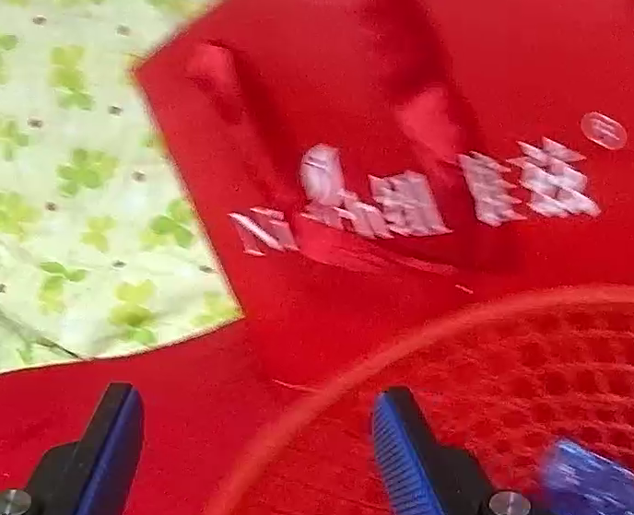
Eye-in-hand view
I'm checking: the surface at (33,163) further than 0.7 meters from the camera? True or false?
true

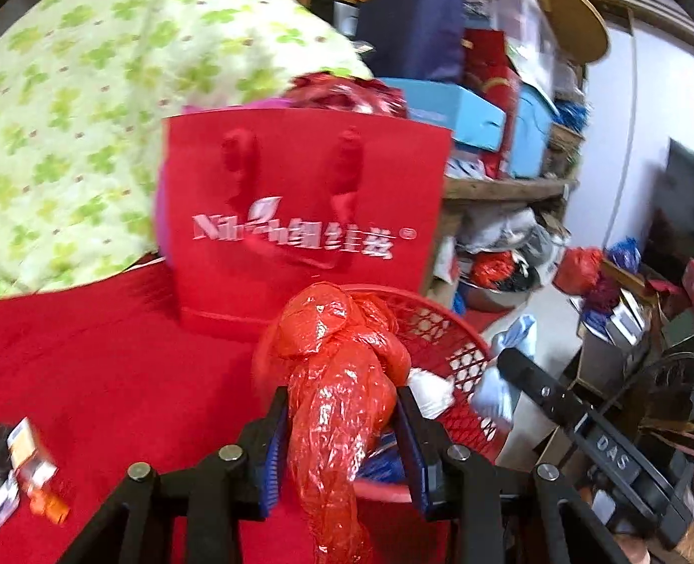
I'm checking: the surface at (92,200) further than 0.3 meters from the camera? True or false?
true

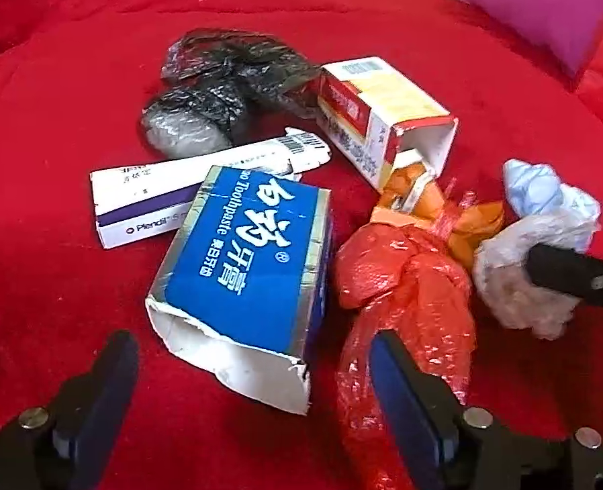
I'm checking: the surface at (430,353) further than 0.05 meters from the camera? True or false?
true

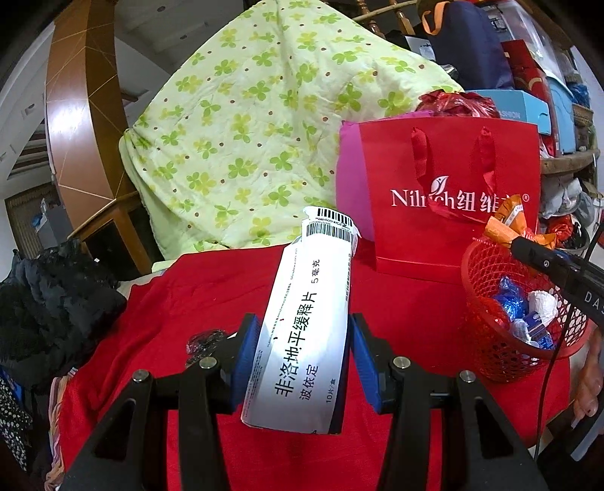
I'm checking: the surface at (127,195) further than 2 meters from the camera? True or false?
false

